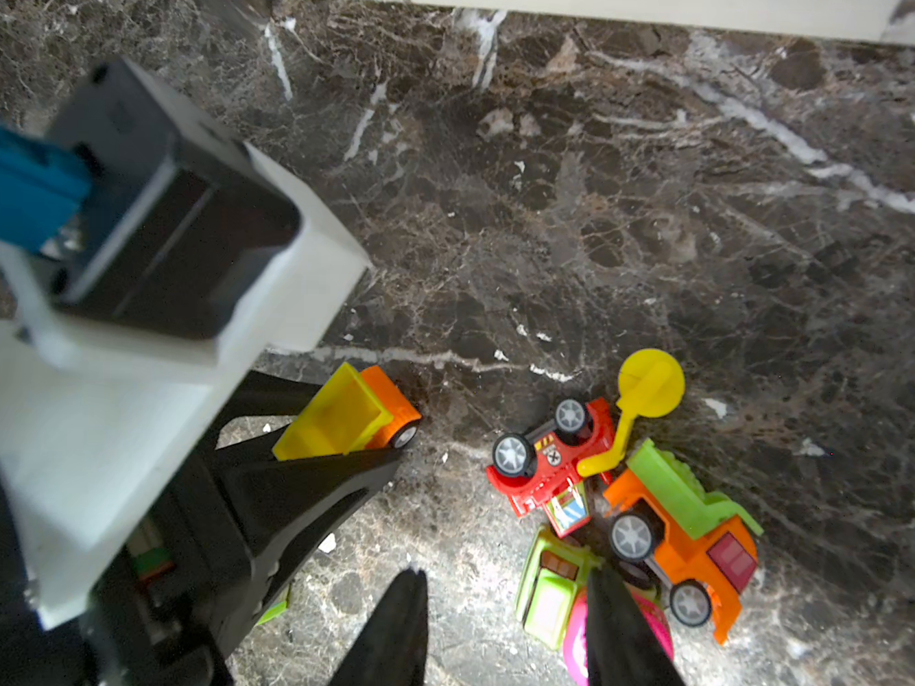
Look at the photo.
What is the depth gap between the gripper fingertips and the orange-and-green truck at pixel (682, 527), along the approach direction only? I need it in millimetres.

about 34 mm

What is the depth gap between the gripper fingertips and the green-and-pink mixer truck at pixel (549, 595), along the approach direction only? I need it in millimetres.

about 30 mm

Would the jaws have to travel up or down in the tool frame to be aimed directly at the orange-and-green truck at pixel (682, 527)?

down

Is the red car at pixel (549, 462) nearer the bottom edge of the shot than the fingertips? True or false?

false

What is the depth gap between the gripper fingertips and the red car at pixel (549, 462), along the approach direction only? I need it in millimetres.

about 51 mm

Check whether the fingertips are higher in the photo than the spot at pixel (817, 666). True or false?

true

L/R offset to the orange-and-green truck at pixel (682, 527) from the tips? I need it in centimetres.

right: 5.3 cm

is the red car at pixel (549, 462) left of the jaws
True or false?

false

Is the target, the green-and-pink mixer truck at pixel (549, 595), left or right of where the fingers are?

right

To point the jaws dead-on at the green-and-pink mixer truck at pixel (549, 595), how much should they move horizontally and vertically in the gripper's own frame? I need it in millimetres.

right: 15 mm / down: 45 mm

